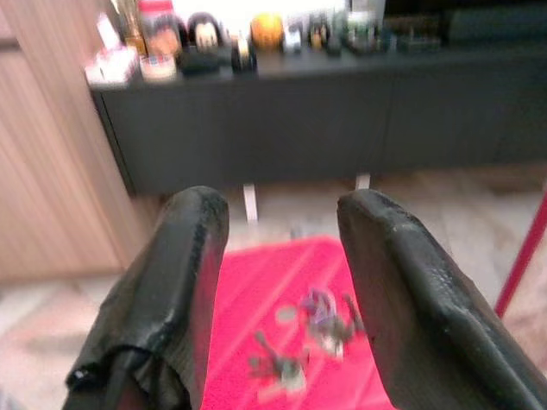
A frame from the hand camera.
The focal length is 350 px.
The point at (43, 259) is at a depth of 100.4 cm.
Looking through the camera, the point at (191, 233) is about 7.0 cm away.
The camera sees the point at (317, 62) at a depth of 97.0 cm.
